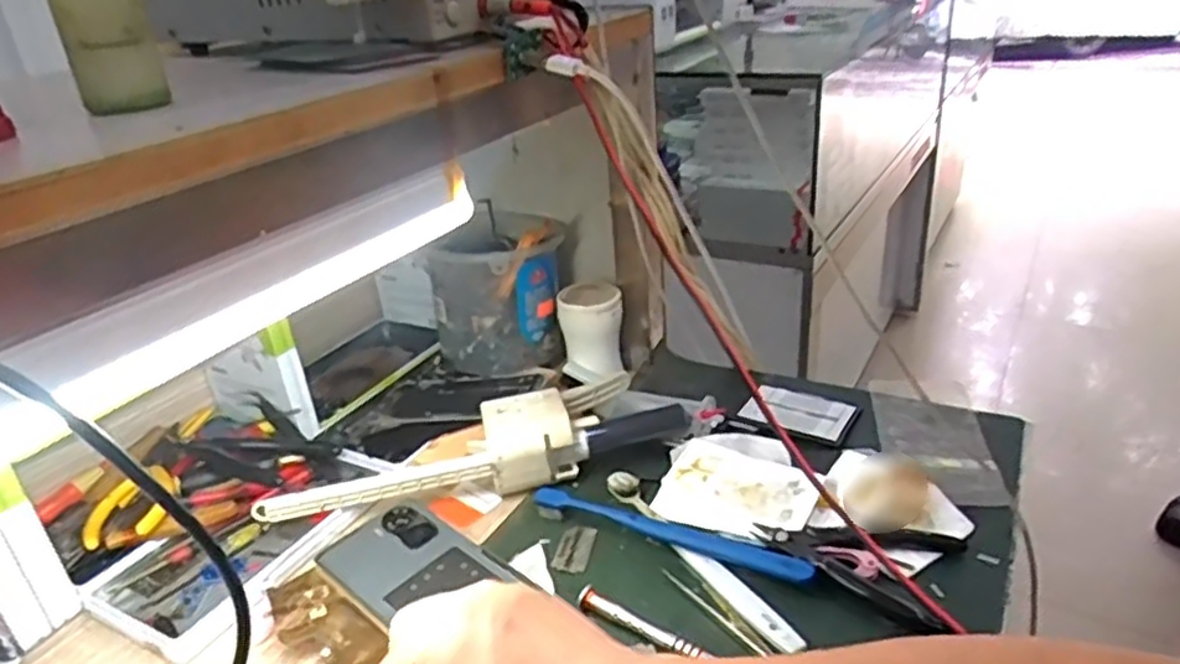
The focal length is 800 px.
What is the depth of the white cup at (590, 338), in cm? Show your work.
Edge pixels: (587, 281), (596, 383)
Real size parallel to the image plane ~ 8.8 cm
Apparent size = sqrt((596 - 587)**2 + (383 - 281)**2) = 102 px
Distance = focal length * real size / apparent size = 800 * 8.8 / 102 = 69.0 cm
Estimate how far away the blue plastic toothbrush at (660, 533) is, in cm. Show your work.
Edge pixels: (535, 491), (814, 575)
Real size parallel to the image plane ~ 18.2 cm
Apparent size = sqrt((814 - 535)**2 + (575 - 491)**2) = 291 px
Distance = focal length * real size / apparent size = 800 * 18.2 / 291 = 50.0 cm
